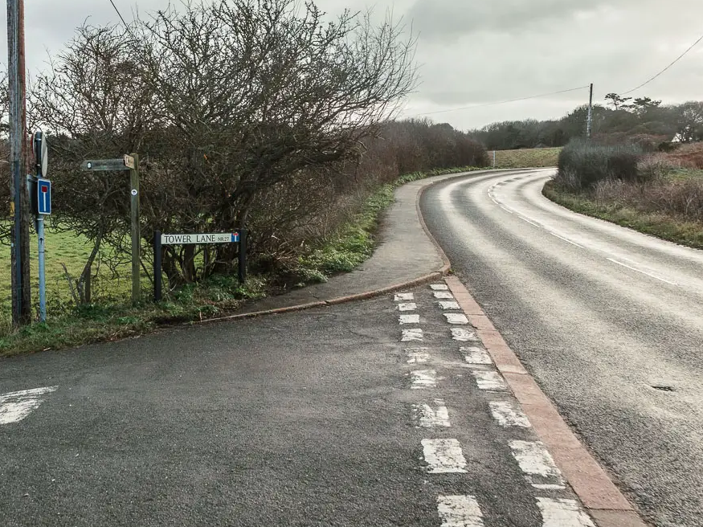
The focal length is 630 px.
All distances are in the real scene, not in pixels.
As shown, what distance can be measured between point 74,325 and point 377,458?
225 inches

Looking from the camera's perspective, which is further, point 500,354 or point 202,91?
point 202,91

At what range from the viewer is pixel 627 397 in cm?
528

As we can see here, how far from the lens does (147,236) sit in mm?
10520

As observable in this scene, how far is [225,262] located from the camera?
1104 centimetres

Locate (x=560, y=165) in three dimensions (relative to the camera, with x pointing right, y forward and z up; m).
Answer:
(13.15, 40.12, 6.16)

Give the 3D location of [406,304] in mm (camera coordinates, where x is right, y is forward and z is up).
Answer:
(802, 9330, -608)

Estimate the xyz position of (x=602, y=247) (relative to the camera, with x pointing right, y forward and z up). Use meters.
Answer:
(6.47, 16.51, 0.43)

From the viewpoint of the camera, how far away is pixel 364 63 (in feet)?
34.4

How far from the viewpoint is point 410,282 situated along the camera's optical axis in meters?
11.0

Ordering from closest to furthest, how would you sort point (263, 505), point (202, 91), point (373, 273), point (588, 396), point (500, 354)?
point (263, 505) < point (588, 396) < point (500, 354) < point (202, 91) < point (373, 273)

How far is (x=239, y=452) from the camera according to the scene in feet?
13.2

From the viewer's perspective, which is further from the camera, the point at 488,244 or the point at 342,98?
the point at 488,244

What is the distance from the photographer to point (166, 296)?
9.59 m

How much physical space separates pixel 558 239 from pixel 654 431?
46.5 ft

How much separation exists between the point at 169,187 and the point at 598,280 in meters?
7.66

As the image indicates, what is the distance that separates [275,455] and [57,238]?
25.8 metres

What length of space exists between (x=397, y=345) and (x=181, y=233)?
4.78m

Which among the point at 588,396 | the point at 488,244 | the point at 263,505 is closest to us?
the point at 263,505

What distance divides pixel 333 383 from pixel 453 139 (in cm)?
5544

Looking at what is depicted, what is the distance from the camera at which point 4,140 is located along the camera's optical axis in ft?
39.6

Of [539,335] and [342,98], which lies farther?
[342,98]

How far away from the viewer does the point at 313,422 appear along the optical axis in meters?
4.59
